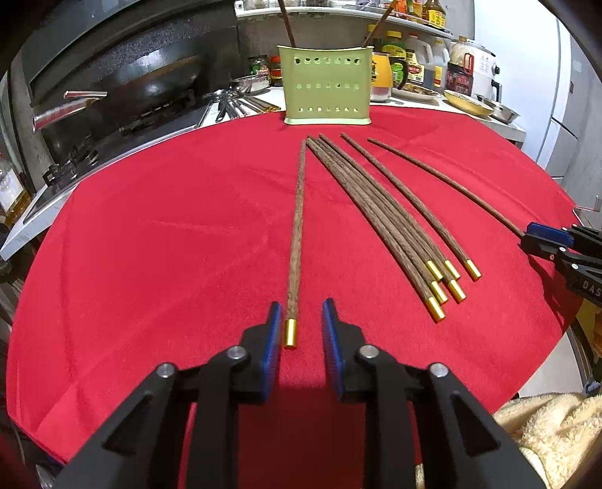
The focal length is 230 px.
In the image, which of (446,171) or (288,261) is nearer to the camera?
(288,261)

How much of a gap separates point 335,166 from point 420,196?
92 mm

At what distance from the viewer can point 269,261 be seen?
0.519ft

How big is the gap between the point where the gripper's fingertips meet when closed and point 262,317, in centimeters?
2.3

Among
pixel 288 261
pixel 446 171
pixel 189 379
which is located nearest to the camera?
pixel 189 379

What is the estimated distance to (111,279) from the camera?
155mm

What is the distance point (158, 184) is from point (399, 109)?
0.476 m

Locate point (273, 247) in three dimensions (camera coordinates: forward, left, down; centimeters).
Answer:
(16.6, 1.9, -0.4)

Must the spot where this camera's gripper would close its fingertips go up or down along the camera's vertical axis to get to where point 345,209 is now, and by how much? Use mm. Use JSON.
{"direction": "up", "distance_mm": 71}

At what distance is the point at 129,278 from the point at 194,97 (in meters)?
0.592

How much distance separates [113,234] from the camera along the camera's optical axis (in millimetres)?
192

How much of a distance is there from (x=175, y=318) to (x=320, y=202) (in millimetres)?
145

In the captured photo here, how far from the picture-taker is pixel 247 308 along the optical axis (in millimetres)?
136

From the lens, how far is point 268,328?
3.59 inches

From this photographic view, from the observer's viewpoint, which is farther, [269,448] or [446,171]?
[446,171]

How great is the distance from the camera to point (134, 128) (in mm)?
448

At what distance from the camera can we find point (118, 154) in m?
0.360

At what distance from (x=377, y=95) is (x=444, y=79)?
1.754 feet

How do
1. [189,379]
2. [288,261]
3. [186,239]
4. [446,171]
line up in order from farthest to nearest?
[446,171] > [186,239] > [288,261] > [189,379]

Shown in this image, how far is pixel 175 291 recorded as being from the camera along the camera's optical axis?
5.75 inches

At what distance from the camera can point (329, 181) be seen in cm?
21.5

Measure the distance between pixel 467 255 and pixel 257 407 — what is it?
0.180m

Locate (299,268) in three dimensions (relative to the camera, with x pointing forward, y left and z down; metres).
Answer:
(0.152, 0.001, 0.010)

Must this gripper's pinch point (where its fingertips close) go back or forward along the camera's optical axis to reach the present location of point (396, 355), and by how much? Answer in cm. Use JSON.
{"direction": "back", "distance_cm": 1.9}

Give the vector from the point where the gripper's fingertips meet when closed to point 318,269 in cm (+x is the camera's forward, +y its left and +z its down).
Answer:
(2.1, -1.2, -2.4)

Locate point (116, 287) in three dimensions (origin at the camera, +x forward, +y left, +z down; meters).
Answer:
(0.150, 0.156, 0.029)

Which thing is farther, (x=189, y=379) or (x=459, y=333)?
(x=459, y=333)
